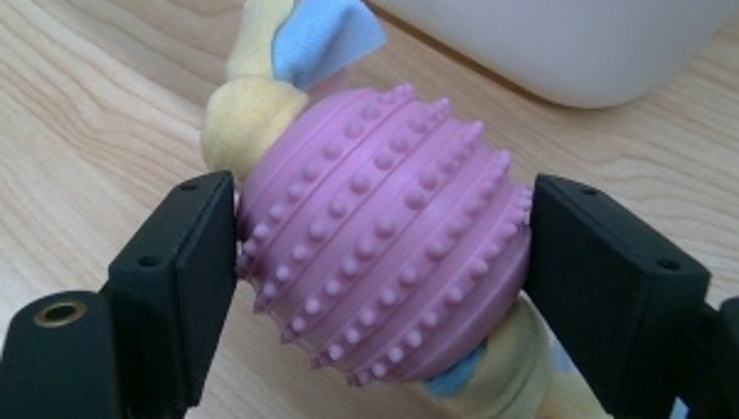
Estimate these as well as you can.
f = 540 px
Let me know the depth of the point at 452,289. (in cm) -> Estimated at 8.8 centimeters.
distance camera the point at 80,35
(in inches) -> 7.9 inches from the camera.
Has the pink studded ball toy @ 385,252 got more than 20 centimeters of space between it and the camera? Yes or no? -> No.
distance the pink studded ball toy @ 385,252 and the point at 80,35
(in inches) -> Approximately 7.1 inches.
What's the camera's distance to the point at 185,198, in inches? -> 3.4 inches, roughly.
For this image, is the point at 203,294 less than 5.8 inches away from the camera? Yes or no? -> Yes.
